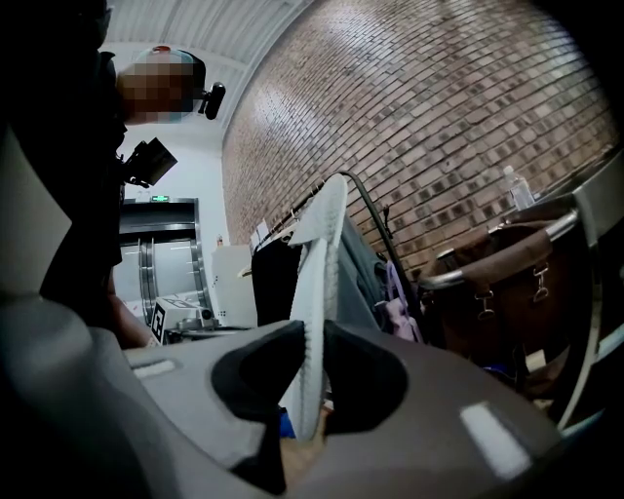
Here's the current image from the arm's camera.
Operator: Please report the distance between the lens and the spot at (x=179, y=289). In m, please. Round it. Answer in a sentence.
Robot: The distance from the camera to the spot at (x=179, y=289) comes out to 1.9 m.
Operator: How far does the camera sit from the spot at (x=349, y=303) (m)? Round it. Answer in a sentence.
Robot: From the viewpoint of this photo, the spot at (x=349, y=303) is 0.3 m away.
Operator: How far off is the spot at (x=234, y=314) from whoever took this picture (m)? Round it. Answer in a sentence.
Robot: Seen from the camera, the spot at (x=234, y=314) lies at a depth of 1.5 m.
